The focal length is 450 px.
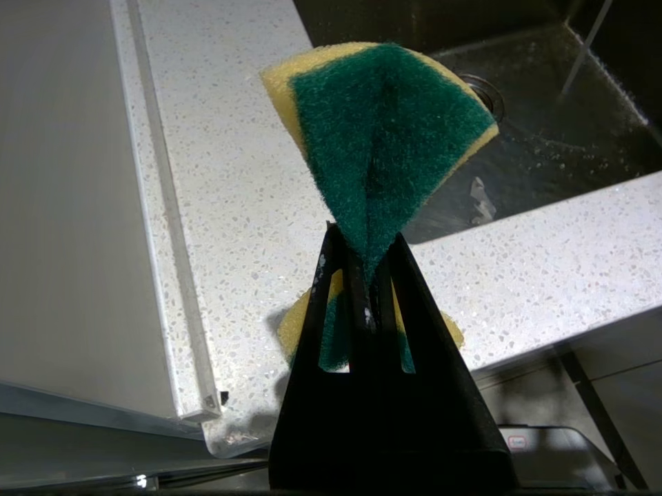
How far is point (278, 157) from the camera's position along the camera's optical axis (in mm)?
349

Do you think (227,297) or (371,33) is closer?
(227,297)

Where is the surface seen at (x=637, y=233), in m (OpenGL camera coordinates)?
(0.229, 0.011, -0.337)

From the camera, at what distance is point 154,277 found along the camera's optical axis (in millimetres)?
263

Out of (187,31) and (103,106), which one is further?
(187,31)

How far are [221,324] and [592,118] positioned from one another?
2.058 feet

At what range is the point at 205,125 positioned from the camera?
35.7 centimetres

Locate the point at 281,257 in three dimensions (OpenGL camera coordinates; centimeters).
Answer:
(-3.7, -0.7, -31.4)

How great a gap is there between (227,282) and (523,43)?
65.2 centimetres

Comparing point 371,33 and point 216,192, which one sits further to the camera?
point 371,33

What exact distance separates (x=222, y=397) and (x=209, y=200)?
0.462 ft

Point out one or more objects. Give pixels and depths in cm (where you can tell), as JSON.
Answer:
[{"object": "sink basin", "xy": [571, 138], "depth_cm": 64.2}, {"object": "folded green-and-yellow sponge", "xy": [385, 124]}]

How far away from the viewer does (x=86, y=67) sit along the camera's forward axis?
0.26 m

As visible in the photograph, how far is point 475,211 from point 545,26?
0.36m

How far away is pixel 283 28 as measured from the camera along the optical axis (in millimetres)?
413

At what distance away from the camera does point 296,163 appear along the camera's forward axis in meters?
0.35

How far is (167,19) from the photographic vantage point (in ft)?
1.33

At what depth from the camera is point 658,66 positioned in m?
0.61
